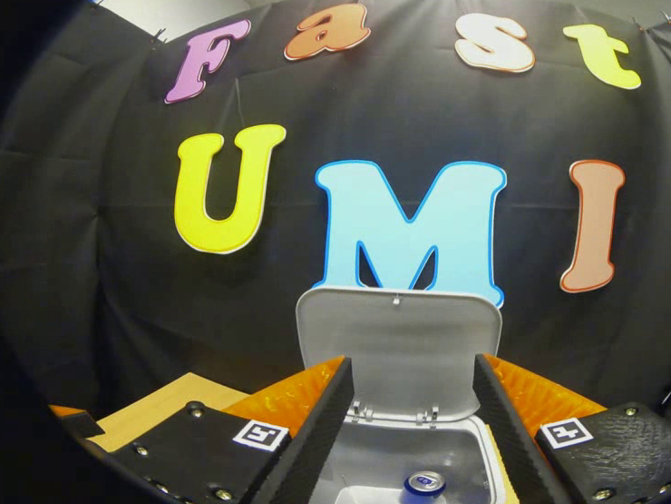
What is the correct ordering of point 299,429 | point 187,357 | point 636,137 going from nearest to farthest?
point 299,429 < point 636,137 < point 187,357

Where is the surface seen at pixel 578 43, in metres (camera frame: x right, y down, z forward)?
(0.515, -0.566, 0.309)

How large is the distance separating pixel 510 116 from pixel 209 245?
2.162 ft

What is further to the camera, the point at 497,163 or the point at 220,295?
the point at 220,295

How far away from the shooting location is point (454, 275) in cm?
44.4

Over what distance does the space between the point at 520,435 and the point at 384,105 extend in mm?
554

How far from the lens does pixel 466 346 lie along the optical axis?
239 mm

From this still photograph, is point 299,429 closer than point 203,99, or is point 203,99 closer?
point 299,429

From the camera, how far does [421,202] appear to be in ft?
1.486

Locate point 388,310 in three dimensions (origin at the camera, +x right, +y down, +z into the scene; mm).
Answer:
(45, 59, 248)

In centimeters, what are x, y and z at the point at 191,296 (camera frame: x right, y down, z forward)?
(-35.9, 12.3, 63.8)

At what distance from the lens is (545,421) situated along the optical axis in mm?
64

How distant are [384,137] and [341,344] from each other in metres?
0.393

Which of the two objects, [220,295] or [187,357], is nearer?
[220,295]

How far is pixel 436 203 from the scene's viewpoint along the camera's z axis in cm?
44.3

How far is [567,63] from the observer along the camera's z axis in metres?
0.336

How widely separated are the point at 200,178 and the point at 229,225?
152mm

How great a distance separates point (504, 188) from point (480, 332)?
0.316 metres

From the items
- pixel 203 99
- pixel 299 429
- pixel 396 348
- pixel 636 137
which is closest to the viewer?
pixel 299 429

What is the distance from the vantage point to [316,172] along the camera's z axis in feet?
1.678

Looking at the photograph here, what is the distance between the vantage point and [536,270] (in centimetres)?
41.9

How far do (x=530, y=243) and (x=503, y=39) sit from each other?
51.5cm

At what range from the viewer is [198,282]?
62.4 centimetres
